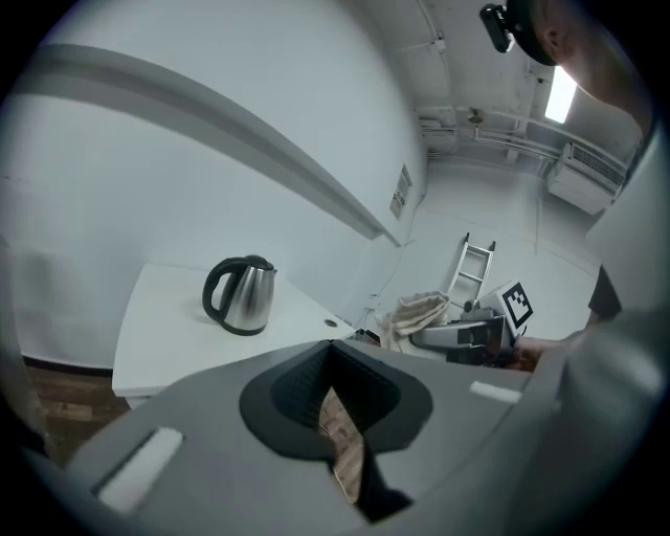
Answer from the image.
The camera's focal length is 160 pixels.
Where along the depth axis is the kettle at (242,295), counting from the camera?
It's 14.2 inches away.
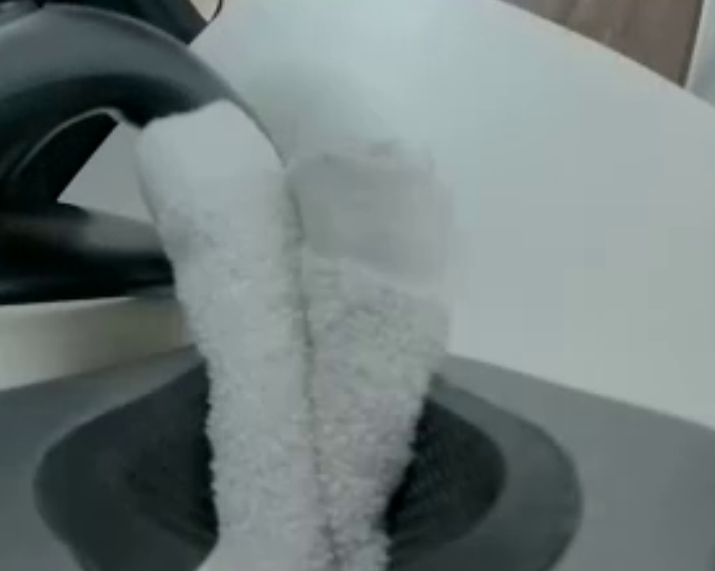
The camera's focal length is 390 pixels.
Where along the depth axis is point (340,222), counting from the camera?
It's 3.3 inches away.
